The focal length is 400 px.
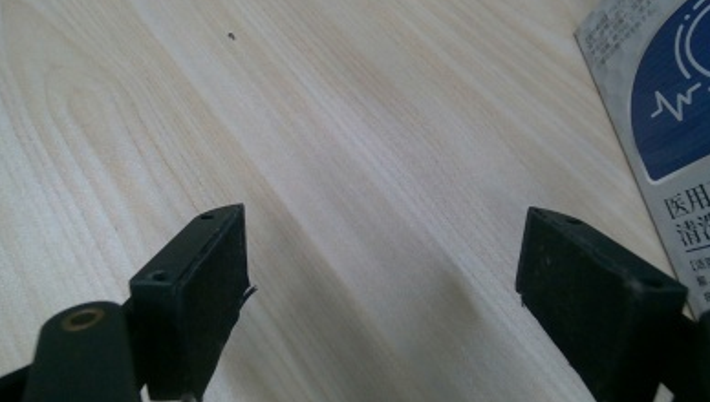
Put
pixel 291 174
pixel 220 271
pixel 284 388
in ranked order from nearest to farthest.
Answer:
pixel 220 271
pixel 284 388
pixel 291 174

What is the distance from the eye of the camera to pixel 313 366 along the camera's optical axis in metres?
0.114

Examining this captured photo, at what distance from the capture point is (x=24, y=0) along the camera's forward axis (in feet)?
0.484

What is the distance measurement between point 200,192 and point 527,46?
134mm

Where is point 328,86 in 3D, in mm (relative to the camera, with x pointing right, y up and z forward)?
(-10, 42, 144)

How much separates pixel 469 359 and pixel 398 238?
0.135 ft

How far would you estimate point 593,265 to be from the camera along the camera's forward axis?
0.071 m

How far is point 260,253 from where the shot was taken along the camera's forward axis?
4.86 inches

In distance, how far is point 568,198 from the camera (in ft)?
0.446

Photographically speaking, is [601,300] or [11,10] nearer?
[601,300]

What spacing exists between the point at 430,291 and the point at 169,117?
0.105 meters

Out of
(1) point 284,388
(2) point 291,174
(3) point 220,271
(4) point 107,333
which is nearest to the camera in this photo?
(4) point 107,333

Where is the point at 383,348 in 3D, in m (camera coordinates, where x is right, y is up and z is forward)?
(0.008, -0.043, 0.117)

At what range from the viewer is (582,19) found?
0.161m

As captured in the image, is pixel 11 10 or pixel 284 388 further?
pixel 11 10

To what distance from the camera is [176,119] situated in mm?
136

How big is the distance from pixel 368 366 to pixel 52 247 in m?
0.104

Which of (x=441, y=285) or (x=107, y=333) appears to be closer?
(x=107, y=333)

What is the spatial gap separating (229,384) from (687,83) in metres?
0.156

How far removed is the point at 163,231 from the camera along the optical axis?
0.405 feet

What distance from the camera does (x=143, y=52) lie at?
0.144 meters

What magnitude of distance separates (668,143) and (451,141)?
65mm

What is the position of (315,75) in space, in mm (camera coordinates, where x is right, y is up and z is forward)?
(-14, 46, 145)
